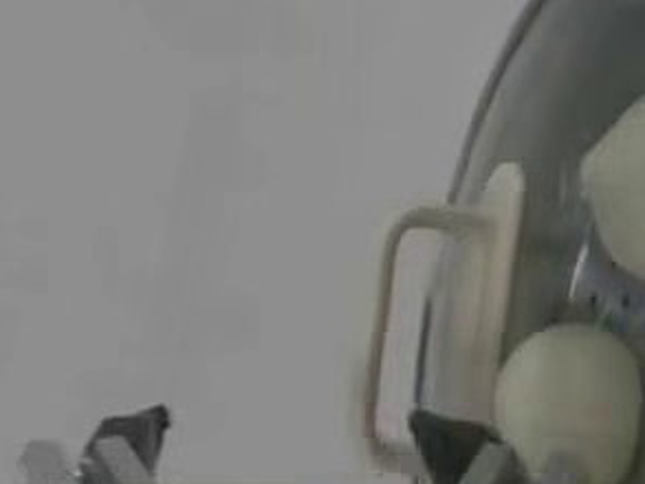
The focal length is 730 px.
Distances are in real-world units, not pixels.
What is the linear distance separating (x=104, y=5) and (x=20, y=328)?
264 millimetres

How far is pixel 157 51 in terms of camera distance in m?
0.565

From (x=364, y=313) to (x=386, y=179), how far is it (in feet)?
0.347

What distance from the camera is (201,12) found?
56.8 centimetres

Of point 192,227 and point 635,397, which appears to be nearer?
point 635,397

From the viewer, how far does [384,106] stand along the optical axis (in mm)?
576

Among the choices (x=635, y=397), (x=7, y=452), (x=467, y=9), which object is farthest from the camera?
(x=467, y=9)

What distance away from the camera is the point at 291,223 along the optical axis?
1.849 ft

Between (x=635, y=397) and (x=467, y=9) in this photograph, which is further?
(x=467, y=9)

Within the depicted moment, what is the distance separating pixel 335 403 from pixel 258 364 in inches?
2.60

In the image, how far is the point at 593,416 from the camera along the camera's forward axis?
0.305 metres

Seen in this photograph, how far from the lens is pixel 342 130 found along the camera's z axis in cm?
57.1

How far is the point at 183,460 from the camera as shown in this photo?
0.538 meters

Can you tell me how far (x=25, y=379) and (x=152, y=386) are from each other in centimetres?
9.9

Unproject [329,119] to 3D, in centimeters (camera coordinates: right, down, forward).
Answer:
(0.4, -9.5, 57.0)

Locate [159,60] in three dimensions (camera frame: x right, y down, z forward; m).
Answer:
(-0.130, -0.143, 0.565)

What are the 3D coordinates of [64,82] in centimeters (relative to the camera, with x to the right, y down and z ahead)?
(-20.5, -12.7, 56.1)

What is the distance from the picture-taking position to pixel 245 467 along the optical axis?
54.3 cm

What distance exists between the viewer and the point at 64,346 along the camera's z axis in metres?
0.541

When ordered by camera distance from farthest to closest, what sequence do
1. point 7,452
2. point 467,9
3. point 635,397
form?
point 467,9
point 7,452
point 635,397

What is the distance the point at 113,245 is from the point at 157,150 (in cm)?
8.1

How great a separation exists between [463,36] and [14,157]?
0.369m
